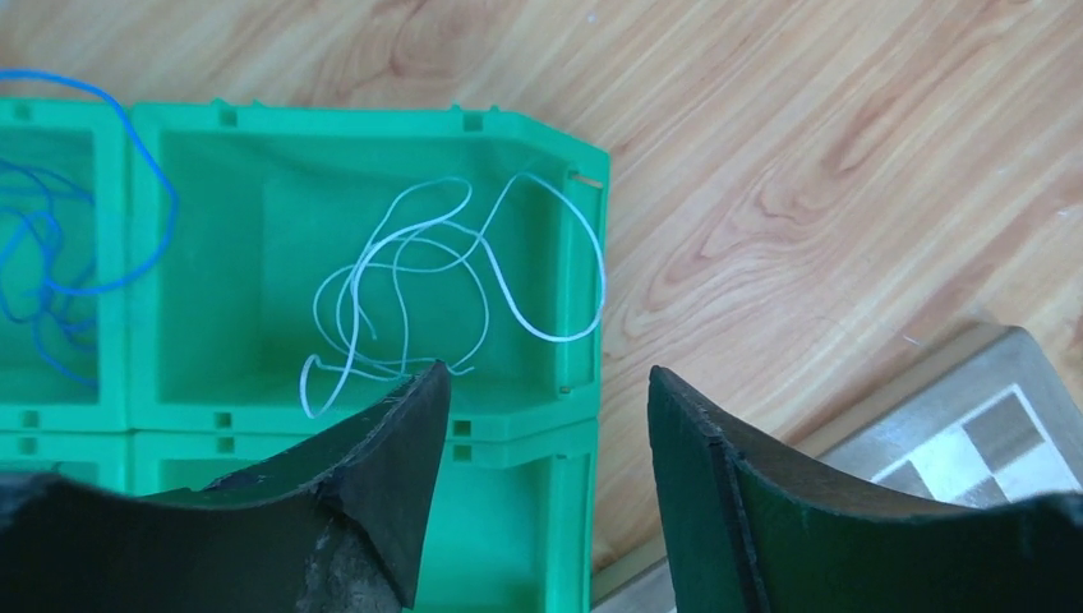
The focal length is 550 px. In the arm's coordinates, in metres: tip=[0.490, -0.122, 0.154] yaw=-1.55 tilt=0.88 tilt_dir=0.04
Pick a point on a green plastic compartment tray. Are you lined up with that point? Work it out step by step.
Green plastic compartment tray: at (61, 137)
Spot straight below the gripper: (549, 349)
Offset right in the image ≈ -0.186 m
Offset up in the image ≈ 0.081 m
Image right, in the arm's axes = (cos(yaw), sin(yaw)) = (cos(-1.55), sin(-1.55)) = (0.021, -1.000)
Image up, in the arm's axes = (-sin(yaw), cos(yaw)) = (1.000, 0.021)
Move = offset right * image right + offset up * image up = -0.186 * (0.021, -1.000) + 0.081 * (1.000, 0.021) = (0.077, 0.188) m
New position = tip + move = (0.490, -0.122) + (0.077, 0.188) = (0.567, 0.066) m
Distance to move = sqrt(0.077^2 + 0.188^2) = 0.203 m
Lined up (within 0.02 m)? 0.203 >= 0.02, so no
